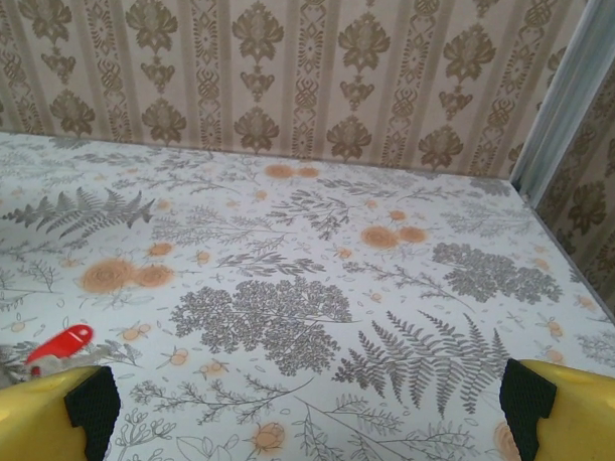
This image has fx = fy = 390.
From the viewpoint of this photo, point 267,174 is 538mm away.
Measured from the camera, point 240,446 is 253mm away.
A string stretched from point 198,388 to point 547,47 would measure 582mm.
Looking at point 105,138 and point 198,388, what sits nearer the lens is point 198,388.
